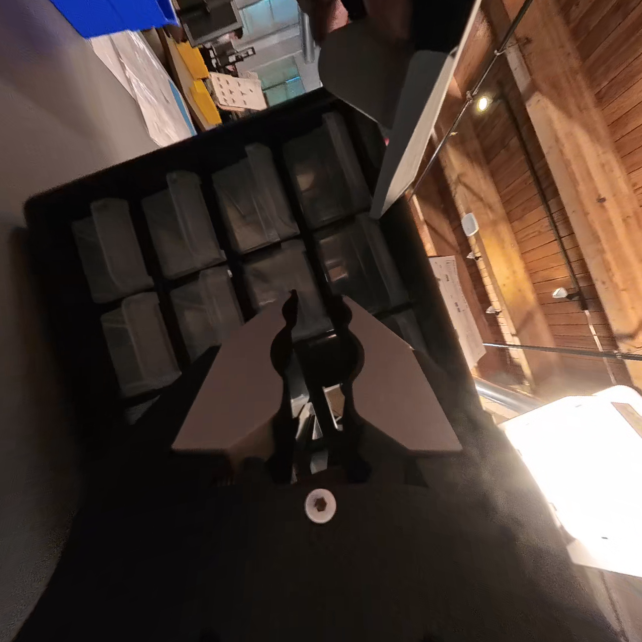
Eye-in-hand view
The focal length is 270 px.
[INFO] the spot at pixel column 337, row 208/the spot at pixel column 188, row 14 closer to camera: The spot at pixel column 337, row 208
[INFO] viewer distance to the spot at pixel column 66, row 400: 15.1 centimetres
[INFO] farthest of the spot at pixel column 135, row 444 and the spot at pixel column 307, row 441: The spot at pixel column 307, row 441
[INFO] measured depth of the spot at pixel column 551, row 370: 318.5 centimetres
